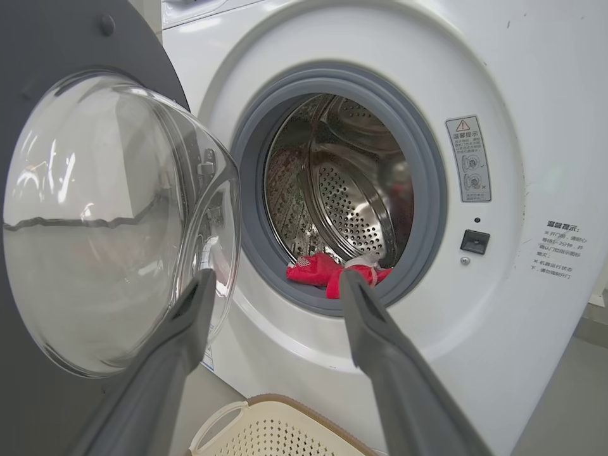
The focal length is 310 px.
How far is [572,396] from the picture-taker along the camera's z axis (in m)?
0.756

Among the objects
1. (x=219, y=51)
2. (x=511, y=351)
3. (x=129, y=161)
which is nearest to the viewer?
(x=129, y=161)

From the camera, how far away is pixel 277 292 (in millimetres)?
532

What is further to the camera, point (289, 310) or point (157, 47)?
point (289, 310)

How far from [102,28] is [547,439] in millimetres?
983

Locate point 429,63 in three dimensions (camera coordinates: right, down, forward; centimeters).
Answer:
(12.0, -15.9, 32.5)

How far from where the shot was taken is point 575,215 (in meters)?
0.274

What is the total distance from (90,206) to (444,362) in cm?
39.4

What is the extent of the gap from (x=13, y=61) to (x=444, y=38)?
1.112ft

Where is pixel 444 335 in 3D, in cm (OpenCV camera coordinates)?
(16.2, 12.5, 37.0)

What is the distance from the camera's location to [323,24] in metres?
0.377

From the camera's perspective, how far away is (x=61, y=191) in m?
0.200

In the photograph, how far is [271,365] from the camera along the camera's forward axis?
1.831ft

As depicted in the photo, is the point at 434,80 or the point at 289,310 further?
the point at 289,310

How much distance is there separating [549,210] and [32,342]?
41.6 cm

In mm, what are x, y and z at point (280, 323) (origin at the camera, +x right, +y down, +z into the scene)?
(-43, 170, 540)

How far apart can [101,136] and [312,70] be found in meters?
0.263

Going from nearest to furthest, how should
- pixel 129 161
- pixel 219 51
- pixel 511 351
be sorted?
pixel 129 161 → pixel 511 351 → pixel 219 51

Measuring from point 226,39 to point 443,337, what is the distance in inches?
18.91

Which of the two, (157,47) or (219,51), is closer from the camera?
(157,47)

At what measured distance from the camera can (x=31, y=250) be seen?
0.595 feet

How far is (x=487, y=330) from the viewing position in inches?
13.06

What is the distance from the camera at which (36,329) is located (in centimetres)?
18.7
